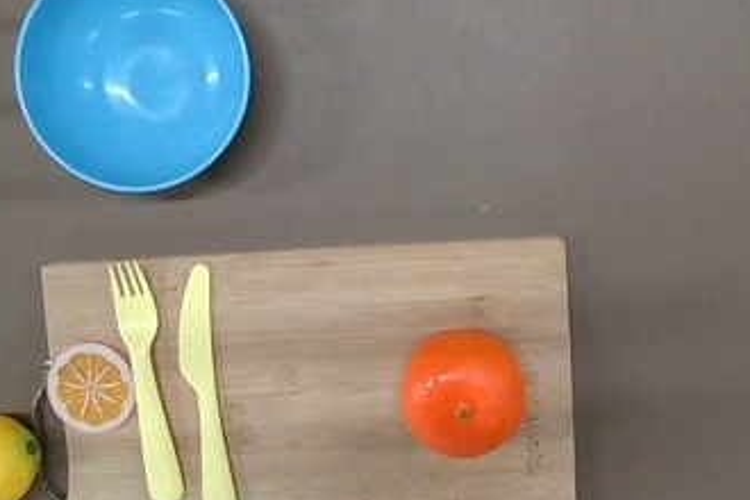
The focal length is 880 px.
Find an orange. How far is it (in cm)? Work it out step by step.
Pixel: (464, 401)
Edge pixels: (464, 330), (464, 457)
Size in the image = 457 - 330 = 127 px
Real size ≈ 7.3 cm
Distance = focal length × real size / size in the image = 880 × 7.3 / 127 = 50.6 cm
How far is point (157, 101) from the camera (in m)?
0.541
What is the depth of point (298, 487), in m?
0.562
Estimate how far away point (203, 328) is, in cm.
55.0
